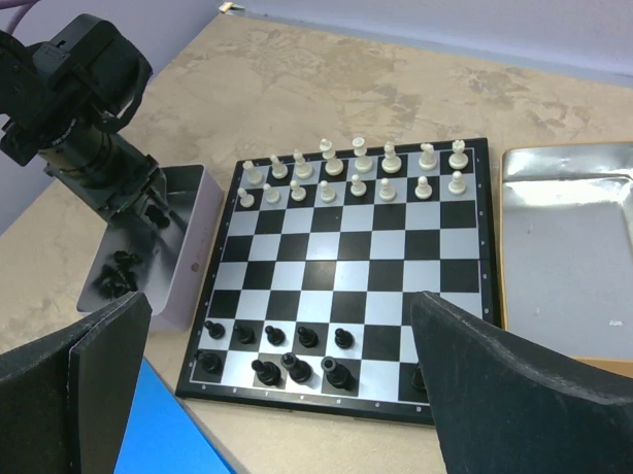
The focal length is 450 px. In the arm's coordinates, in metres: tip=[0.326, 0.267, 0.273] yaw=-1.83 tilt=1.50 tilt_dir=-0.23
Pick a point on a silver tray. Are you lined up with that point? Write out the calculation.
Silver tray: pixel (601, 299)
Where the gripper would land, going straight down: (390, 447)
Error right in the image ≈ 0.181 m
Error up in the image ≈ 0.097 m
Image right, in the arm's axes = (cos(yaw), sin(yaw)) = (cos(-1.83), sin(-1.83)) = (-0.256, -0.967)
Image up, in the arm's axes = (-sin(yaw), cos(yaw)) = (0.967, -0.256)
Move = error right · image right + error up · image up = 0.181 · (-0.256, -0.967) + 0.097 · (0.967, -0.256) = (0.047, -0.200) m
Goal = tip + move = (0.326, 0.267) + (0.047, -0.200) = (0.373, 0.067) m
Distance to move = √(0.047² + (-0.200)²) = 0.205 m
Lined up (within 0.02 m)? 0.205 ≥ 0.02, so no
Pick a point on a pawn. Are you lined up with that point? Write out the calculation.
Pawn: pixel (422, 191)
Where the gripper would land, going straight down: (390, 447)
Error right in the image ≈ 0.065 m
Error up in the image ≈ 0.222 m
Image right, in the arm's axes = (cos(yaw), sin(yaw)) = (cos(-1.83), sin(-1.83)) = (-0.256, -0.967)
Image up, in the arm's axes = (-sin(yaw), cos(yaw)) = (0.967, -0.256)
Move = error right · image right + error up · image up = 0.065 · (-0.256, -0.967) + 0.222 · (0.967, -0.256) = (0.198, -0.120) m
Goal = tip + move = (0.326, 0.267) + (0.198, -0.120) = (0.524, 0.147) m
Distance to move = √(0.198² + (-0.120)²) = 0.232 m
Lined up (within 0.02 m)? 0.232 ≥ 0.02, so no
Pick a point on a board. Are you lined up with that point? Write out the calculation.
Board: pixel (319, 267)
Where the gripper would land, going straight down: (390, 447)
Error right in the image ≈ -0.044 m
Error up in the image ≈ 0.163 m
Image right, in the arm's axes = (cos(yaw), sin(yaw)) = (cos(-1.83), sin(-1.83)) = (-0.256, -0.967)
Image up, in the arm's axes = (-sin(yaw), cos(yaw)) = (0.967, -0.256)
Move = error right · image right + error up · image up = -0.044 · (-0.256, -0.967) + 0.163 · (0.967, -0.256) = (0.169, 0.001) m
Goal = tip + move = (0.326, 0.267) + (0.169, 0.001) = (0.495, 0.268) m
Distance to move = √(0.169² + 0.001²) = 0.169 m
Lined up (within 0.02 m)? 0.169 ≥ 0.02, so no
